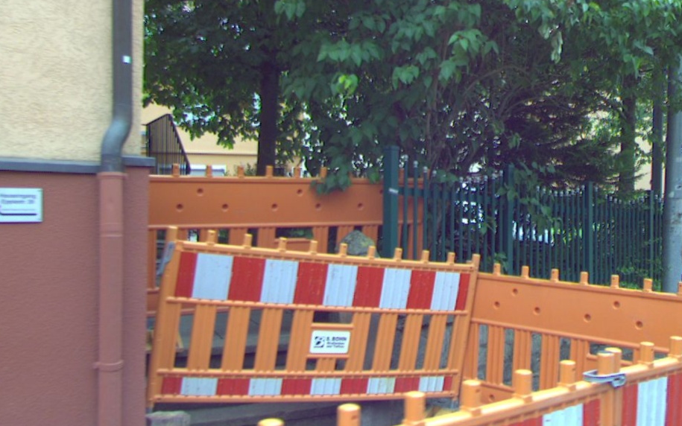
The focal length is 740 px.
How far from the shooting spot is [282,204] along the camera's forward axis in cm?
511

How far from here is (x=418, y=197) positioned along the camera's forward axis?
5.42 m

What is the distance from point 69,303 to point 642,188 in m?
7.47

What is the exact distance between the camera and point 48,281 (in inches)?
141

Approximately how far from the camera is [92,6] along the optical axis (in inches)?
147

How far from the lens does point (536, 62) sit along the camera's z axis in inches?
254

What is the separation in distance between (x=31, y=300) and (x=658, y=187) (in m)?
8.19

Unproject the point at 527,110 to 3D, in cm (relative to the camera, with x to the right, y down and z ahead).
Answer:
(203, -107, 794)

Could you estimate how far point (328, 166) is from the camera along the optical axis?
17.1 ft

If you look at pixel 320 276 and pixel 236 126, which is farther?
pixel 236 126

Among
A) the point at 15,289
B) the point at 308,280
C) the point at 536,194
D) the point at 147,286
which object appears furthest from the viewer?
the point at 536,194

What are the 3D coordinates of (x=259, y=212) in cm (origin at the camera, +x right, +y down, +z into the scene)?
(-55, 0, 502)

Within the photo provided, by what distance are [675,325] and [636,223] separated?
1.19 metres

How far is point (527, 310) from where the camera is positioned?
15.8 ft

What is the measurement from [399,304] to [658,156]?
6.18 meters

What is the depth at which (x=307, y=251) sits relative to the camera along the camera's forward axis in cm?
518

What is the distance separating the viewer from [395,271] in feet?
15.4

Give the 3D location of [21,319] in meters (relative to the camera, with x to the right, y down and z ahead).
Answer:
(-1.49, 0.48, 3.53)

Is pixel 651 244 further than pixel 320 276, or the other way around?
pixel 651 244

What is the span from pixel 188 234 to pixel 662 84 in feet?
20.0

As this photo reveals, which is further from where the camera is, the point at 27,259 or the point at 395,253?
the point at 395,253

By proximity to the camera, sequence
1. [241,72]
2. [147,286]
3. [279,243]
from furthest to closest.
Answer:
[241,72] → [279,243] → [147,286]

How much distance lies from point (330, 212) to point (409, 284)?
847mm
